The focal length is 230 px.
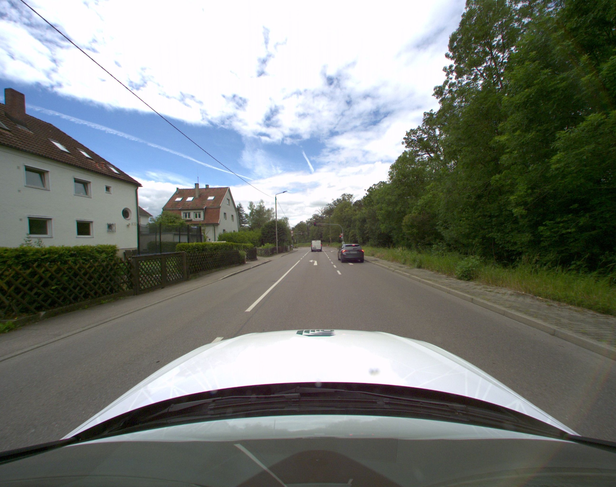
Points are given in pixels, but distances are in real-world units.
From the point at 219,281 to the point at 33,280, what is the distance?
5.83m

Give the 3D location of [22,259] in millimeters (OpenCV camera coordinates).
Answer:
(-6362, 380, 5053)

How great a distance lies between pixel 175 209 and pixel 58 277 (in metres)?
37.3

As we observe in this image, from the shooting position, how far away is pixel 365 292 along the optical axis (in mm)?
6980

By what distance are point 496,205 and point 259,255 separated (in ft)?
77.2

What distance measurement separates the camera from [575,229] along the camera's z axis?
852 cm

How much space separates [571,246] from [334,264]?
37.1 ft

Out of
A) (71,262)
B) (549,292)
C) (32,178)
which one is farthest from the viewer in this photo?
(32,178)

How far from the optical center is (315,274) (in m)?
11.4

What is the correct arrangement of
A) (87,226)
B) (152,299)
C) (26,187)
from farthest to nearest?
(87,226), (26,187), (152,299)

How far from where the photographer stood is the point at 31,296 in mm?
5008

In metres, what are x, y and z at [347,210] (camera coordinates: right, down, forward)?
(9.46, -8.35, 61.65)

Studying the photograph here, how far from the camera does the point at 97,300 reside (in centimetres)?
638

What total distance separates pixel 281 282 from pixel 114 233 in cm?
1747

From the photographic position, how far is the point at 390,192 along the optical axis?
2915cm

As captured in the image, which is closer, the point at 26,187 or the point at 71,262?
the point at 71,262

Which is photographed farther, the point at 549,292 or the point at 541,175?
the point at 541,175

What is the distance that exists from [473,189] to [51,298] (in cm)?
1874

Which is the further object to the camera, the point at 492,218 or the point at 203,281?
the point at 492,218

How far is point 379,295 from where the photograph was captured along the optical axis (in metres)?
6.53

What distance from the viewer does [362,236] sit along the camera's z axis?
159 feet

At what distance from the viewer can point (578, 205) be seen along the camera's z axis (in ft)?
28.5

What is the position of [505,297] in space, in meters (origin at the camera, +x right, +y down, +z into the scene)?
(4.78, 1.35, 5.69)
